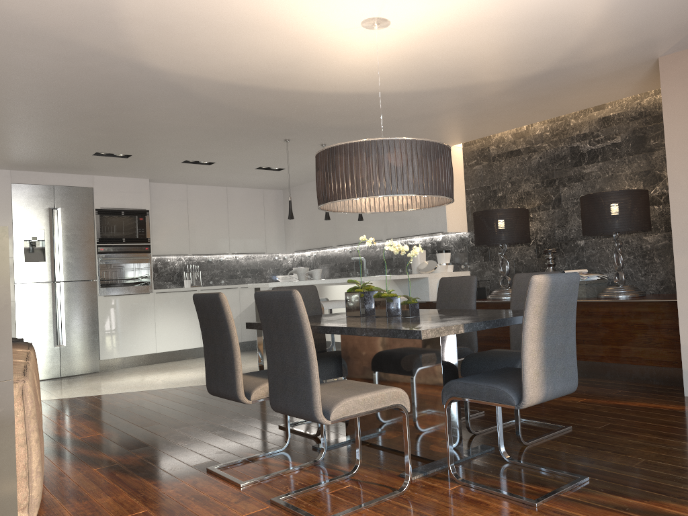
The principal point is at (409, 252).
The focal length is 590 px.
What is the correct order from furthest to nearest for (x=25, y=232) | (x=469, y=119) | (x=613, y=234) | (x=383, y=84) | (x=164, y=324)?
(x=164, y=324) > (x=25, y=232) > (x=469, y=119) > (x=613, y=234) > (x=383, y=84)

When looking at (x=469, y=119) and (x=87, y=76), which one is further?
(x=469, y=119)

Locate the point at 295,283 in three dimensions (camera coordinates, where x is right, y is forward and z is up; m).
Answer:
(-1.05, 5.50, -0.29)

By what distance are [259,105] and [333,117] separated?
29.3 inches

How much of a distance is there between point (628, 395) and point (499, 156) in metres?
3.23

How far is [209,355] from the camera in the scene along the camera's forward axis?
10.3 ft

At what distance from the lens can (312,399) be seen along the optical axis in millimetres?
2433

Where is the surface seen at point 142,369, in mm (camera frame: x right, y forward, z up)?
(-3380, 7500, -1485)

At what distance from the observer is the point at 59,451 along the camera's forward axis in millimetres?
3773

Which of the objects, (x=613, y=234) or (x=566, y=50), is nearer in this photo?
(x=566, y=50)

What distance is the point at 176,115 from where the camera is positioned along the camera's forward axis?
514 centimetres

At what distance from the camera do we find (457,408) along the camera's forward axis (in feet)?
10.2

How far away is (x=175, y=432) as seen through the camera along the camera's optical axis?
4109 mm

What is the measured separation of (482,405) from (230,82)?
3.04 m

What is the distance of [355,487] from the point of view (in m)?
2.82

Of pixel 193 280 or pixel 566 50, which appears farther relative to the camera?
pixel 193 280

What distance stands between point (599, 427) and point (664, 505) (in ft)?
3.96

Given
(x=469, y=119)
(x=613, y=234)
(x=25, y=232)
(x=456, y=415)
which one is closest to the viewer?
(x=456, y=415)

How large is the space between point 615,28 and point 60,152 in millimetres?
5565

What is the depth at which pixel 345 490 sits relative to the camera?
2790mm

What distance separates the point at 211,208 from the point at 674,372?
6.73m

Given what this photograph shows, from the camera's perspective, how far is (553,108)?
5.64m

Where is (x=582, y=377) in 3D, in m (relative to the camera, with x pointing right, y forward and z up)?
(1.53, 5.22, -1.11)
